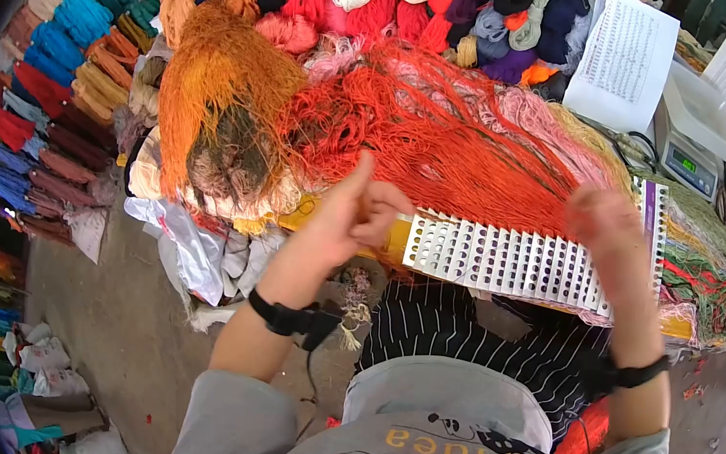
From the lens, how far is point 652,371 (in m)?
0.168

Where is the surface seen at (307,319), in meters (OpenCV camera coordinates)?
(-0.068, 0.108, 0.336)

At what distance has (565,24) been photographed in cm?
32.1

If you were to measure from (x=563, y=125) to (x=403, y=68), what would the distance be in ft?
1.018

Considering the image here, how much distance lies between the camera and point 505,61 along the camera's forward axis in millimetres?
403

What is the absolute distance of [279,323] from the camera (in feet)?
1.032

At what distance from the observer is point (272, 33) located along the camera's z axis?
0.450 m

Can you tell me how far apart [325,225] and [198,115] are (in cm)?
32.2

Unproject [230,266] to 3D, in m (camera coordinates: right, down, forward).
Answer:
(-0.444, 0.128, 0.917)

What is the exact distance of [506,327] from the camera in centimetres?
95.8

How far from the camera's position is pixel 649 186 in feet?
1.055

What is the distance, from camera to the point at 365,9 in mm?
412

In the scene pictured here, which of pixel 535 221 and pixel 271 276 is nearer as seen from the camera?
pixel 271 276

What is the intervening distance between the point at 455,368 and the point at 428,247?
0.604 ft

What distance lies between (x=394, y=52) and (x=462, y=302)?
484 mm

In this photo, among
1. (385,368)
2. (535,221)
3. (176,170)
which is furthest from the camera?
(176,170)

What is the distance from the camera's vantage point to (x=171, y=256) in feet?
3.352

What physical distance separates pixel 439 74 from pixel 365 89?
127mm

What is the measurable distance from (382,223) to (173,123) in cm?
42.3

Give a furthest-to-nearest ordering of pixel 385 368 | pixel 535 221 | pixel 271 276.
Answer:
pixel 385 368
pixel 535 221
pixel 271 276

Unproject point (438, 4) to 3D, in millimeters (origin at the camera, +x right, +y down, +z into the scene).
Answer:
(110, -367, 374)

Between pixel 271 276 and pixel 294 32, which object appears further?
pixel 294 32
